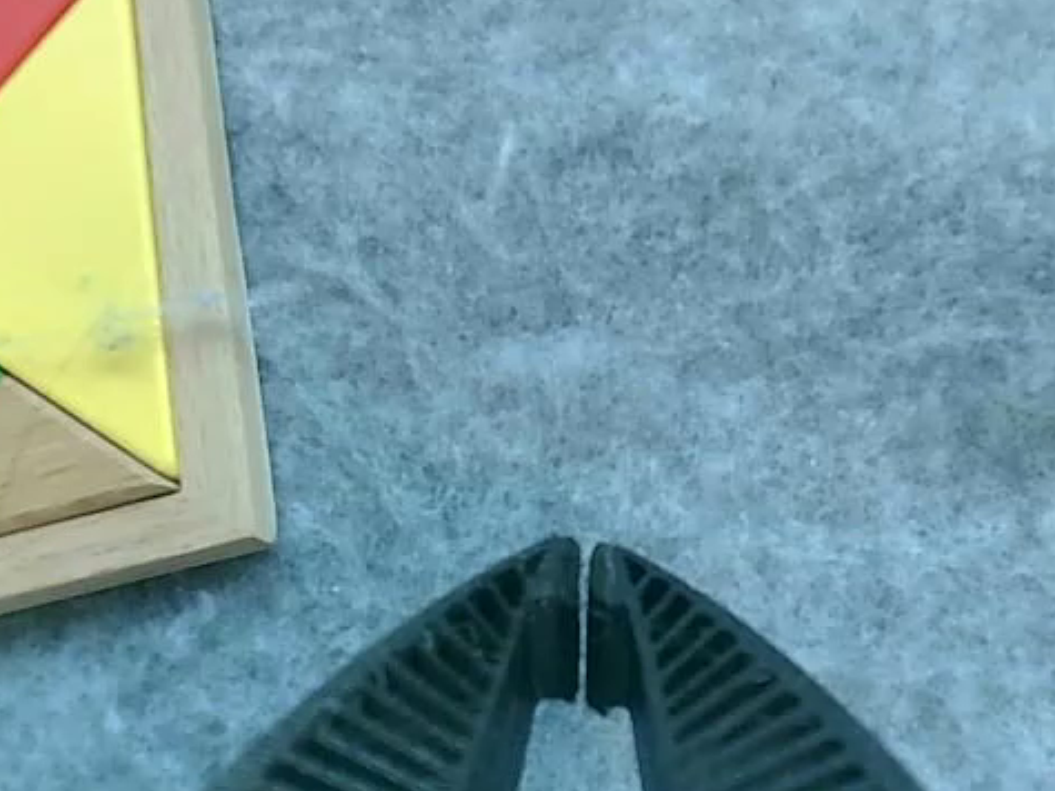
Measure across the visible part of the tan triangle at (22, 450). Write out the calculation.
True size ≈ 2.4 cm
Edges: (4, 376), (40, 523)
Size in the image = √((40 - 4)² + (523 - 376)²) = 151 px
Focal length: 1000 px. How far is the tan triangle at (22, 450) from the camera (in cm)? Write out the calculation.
Distance from the camera = focal length × true size / size in the image = 1000 × 2.4 / 151 = 15.9 cm
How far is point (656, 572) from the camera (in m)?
0.121
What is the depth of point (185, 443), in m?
0.148
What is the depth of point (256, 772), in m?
0.088
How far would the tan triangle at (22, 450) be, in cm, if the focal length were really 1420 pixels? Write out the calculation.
Distance from the camera = focal length × true size / size in the image = 1420 × 2.4 / 151 = 22.6 cm
